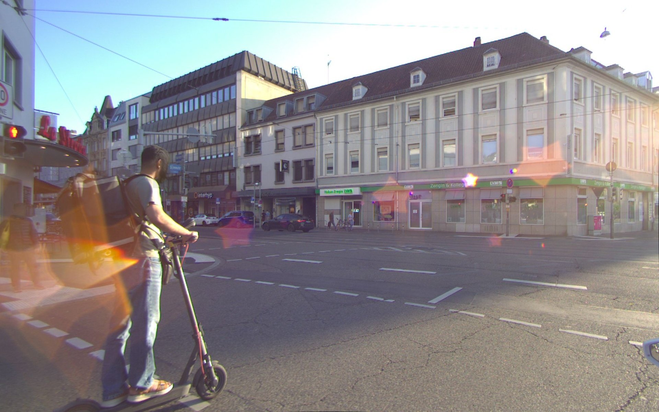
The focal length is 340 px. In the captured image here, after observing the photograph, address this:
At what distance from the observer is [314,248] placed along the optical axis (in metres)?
13.1

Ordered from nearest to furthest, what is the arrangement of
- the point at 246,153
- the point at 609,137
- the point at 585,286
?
the point at 585,286 → the point at 609,137 → the point at 246,153

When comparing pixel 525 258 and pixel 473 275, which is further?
pixel 525 258

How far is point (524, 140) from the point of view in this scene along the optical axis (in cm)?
2363

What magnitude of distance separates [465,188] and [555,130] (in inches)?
263

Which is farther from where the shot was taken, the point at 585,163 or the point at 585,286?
the point at 585,163

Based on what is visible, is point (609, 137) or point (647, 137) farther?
point (647, 137)

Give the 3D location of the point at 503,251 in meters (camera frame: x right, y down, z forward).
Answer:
(5.98, 1.44, 11.79)

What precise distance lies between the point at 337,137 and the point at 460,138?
11.5 metres

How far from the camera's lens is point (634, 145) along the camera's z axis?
93.3ft

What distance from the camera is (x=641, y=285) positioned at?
6.61m

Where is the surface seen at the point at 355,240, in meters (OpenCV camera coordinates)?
(1.13, 1.47, 16.36)

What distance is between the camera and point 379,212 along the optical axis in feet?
102

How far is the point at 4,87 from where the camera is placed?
5.90m

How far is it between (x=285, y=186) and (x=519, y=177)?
2094cm

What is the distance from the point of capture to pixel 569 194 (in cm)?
2267

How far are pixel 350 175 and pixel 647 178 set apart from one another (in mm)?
26144

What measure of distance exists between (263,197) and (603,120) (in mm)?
31504

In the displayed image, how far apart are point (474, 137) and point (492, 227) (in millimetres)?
6645

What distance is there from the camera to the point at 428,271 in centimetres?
804

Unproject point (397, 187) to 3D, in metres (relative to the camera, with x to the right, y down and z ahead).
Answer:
(5.56, -1.74, 28.71)

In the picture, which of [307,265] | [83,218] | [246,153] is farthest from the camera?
[246,153]

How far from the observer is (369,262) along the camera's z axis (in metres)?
9.62
